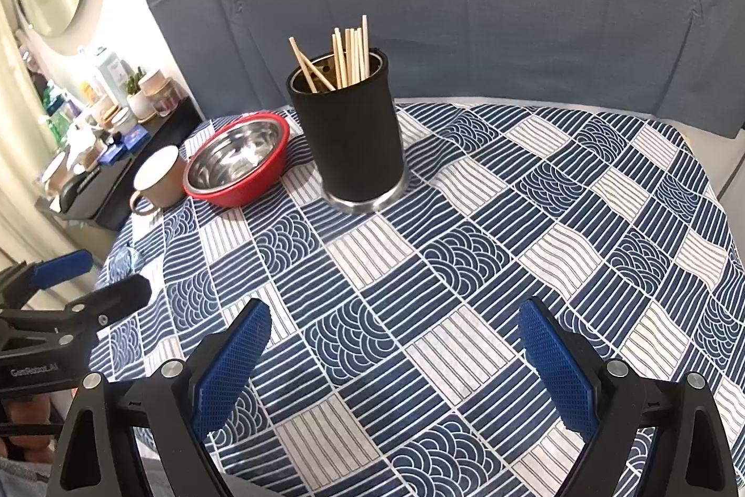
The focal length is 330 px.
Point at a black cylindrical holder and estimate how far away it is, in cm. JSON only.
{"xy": [351, 128], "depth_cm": 31.1}
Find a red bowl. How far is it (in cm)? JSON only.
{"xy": [208, 167], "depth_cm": 45.3}
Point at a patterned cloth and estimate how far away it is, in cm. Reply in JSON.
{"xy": [392, 405], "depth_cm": 25.0}
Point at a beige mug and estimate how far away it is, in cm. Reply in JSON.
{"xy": [158, 181], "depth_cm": 41.5}
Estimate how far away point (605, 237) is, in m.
0.315
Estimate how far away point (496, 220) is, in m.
0.356
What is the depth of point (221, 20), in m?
0.447
